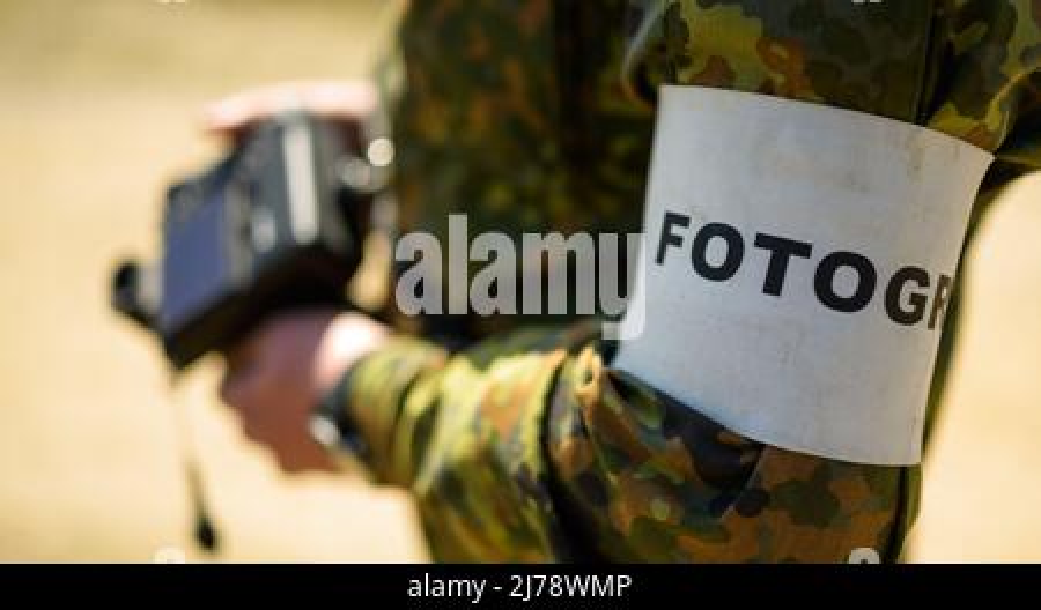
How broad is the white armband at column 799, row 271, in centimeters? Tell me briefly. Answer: I'd say 12 centimeters.
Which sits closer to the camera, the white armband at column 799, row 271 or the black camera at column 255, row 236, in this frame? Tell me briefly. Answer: I'd say the white armband.
